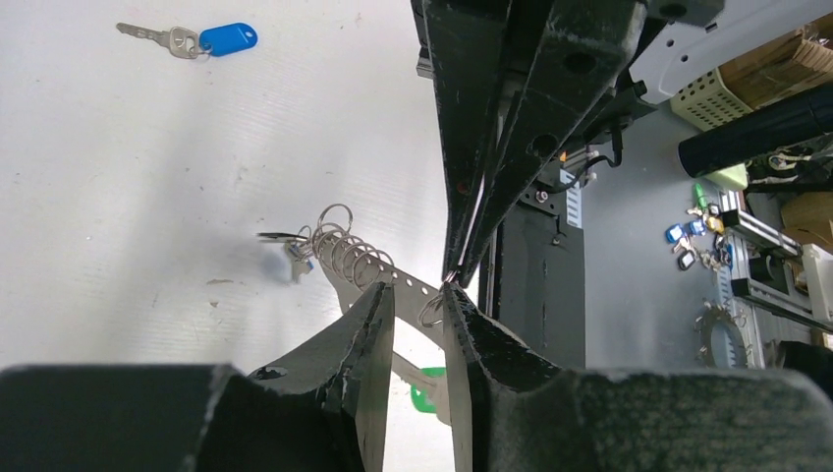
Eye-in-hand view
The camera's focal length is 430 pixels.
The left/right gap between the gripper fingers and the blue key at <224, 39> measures 0.160 metres left.
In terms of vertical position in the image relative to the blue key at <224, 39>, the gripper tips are further down.
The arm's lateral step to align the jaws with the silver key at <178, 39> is 0.190 metres left.
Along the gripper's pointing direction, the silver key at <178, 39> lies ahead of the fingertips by 0.247 metres.
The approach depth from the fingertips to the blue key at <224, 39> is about 0.261 metres.
